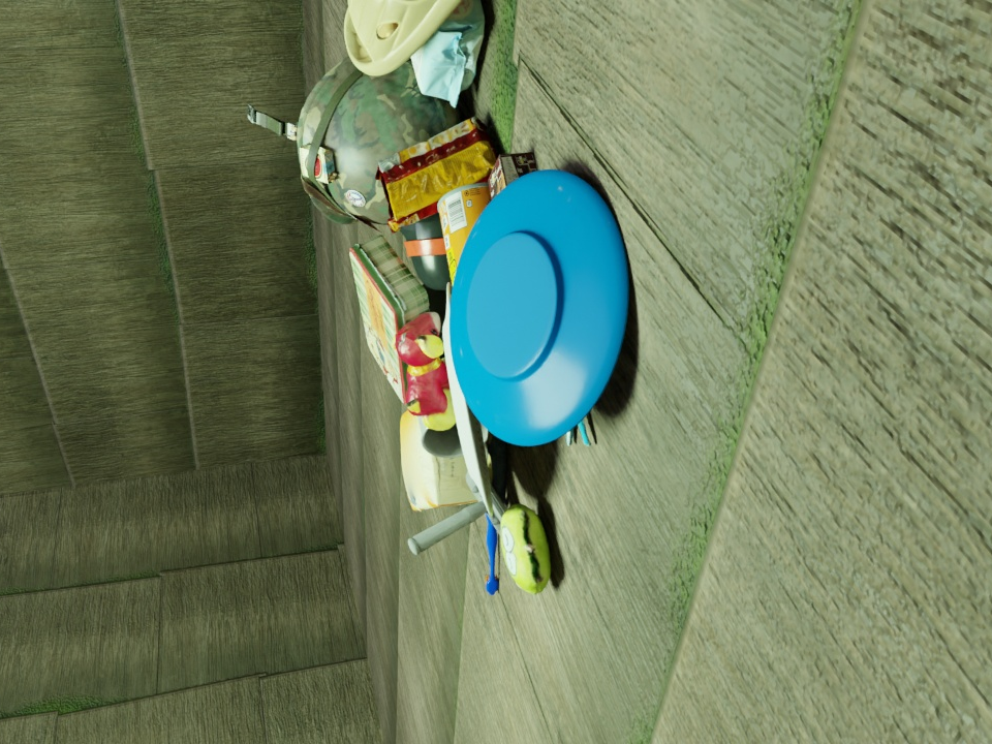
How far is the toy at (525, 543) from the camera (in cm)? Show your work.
Edges: (519, 504), (531, 593)
Physical size: about 9.2 cm
Size in the image = sqrt((531 - 519)^2 + (593 - 504)^2) = 90 px
Focal length: about 950 px
Depth = focal length * physical size / size in the image = 950 * 9.2 / 90 = 97.1 cm
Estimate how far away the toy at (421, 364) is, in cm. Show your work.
Edges: (422, 313), (440, 431)
Physical size: about 13.4 cm
Size in the image = sqrt((440 - 422)^2 + (431 - 313)^2) = 119 px
Depth = focal length * physical size / size in the image = 950 * 13.4 / 119 = 107.0 cm
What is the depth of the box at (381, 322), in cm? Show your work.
Edges: (375, 237), (405, 401)
Physical size: about 20.0 cm
Size in the image = sqrt((405 - 375)^2 + (401 - 237)^2) = 167 px
Depth = focal length * physical size / size in the image = 950 * 20.0 / 167 = 113.8 cm
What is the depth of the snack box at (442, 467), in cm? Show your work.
Edges: (404, 411), (434, 509)
Physical size: about 14.0 cm
Size in the image = sqrt((434 - 404)^2 + (509 - 411)^2) = 102 px
Depth = focal length * physical size / size in the image = 950 * 14.0 / 102 = 130.4 cm
